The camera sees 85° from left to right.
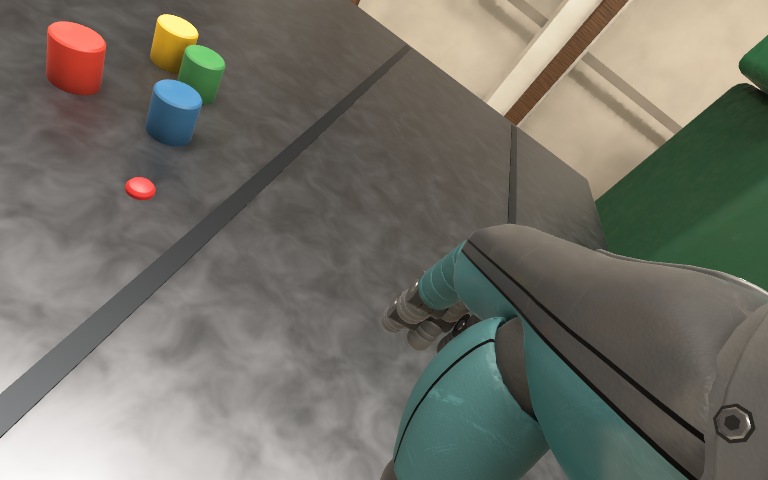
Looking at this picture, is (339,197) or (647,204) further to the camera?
(647,204)

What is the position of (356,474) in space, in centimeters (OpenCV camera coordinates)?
(-2.8, 24.1, 43.0)

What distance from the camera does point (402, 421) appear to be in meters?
0.100

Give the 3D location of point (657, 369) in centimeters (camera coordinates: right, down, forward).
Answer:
(3.7, 1.7, 5.6)

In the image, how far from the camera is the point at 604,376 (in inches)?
2.39

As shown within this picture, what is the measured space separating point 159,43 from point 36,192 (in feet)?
1.110

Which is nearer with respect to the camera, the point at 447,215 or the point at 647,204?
the point at 447,215

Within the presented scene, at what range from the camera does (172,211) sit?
0.517m

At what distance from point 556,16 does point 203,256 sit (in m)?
3.406

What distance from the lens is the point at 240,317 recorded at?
0.474 metres

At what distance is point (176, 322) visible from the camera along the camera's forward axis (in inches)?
17.01

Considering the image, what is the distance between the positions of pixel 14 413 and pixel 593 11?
11.881 ft

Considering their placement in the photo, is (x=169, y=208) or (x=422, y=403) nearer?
(x=422, y=403)

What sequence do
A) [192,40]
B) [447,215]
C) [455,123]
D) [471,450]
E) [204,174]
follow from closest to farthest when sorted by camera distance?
[471,450] < [204,174] < [192,40] < [447,215] < [455,123]

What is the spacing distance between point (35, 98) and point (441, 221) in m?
0.650

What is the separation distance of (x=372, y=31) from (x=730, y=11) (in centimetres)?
330.7

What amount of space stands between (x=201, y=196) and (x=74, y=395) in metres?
0.280

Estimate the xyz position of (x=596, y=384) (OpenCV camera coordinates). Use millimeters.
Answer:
(31, 21, 61)

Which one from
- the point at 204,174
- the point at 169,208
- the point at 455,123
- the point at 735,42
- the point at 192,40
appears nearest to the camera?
the point at 169,208

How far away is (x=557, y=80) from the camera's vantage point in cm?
330.2

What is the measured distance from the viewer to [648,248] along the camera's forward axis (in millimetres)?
1734

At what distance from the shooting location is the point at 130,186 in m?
0.496

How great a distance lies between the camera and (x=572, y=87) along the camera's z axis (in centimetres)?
368.1
